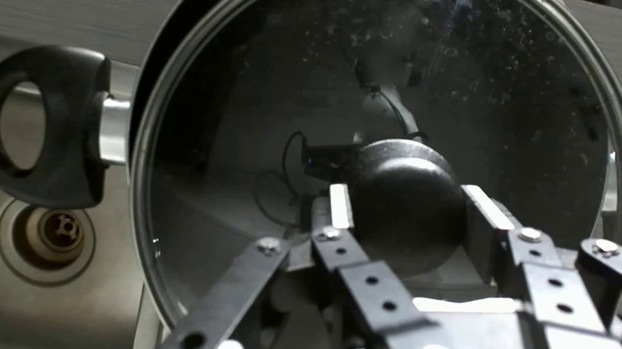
What distance is the round black knob located at column 408, row 223 from the camera at (centimeters)? No need to be exact.

16

What distance is the spot at pixel column 596, row 185 from the camera at (centimeters)? No need to be exact.

21

What distance is the spot at pixel column 96, row 65 from the camera at (centimeters)? No need to be exact.

21

What distance is the spot at pixel column 382, row 230 from the camera at (centimeters)? No need to be exact.

16

What distance is the spot at pixel column 600, row 0 from the camera at (centimeters)? No need to be exact.

116

What distance is the spot at pixel column 94, row 212 from the camera at (centimeters)? No need to be exact.

49

How far does the camera sit from the spot at pixel column 100, row 191 (centimeters)? No need to be exact.

22

